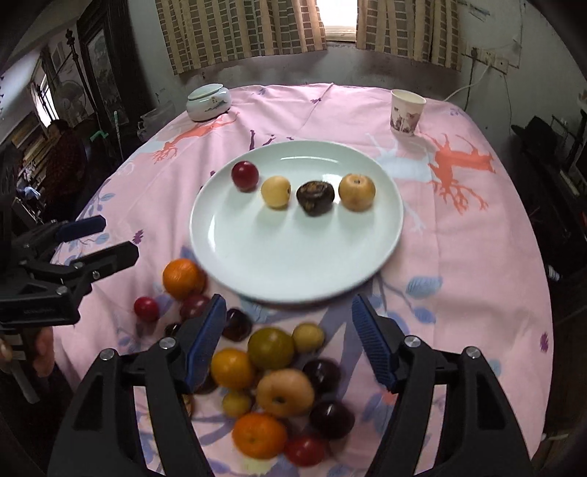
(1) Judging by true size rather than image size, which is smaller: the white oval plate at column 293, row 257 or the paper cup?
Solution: the paper cup
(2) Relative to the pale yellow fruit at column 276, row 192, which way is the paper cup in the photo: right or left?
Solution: right
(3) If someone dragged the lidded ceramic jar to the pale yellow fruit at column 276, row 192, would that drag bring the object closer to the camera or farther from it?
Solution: closer
